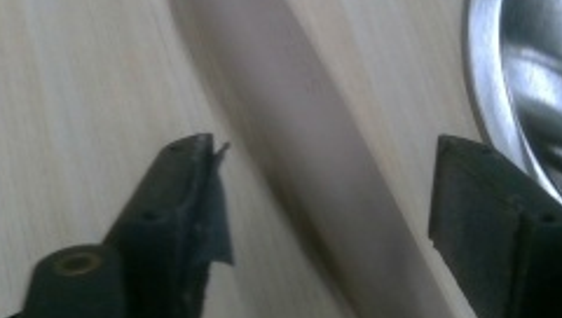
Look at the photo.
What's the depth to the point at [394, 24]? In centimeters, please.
13.9
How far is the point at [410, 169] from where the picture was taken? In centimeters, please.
13.2
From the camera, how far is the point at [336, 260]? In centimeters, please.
12.1
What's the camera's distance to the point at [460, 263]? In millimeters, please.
88
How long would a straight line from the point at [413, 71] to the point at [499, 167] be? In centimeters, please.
5.7
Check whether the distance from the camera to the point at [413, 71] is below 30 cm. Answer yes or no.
yes
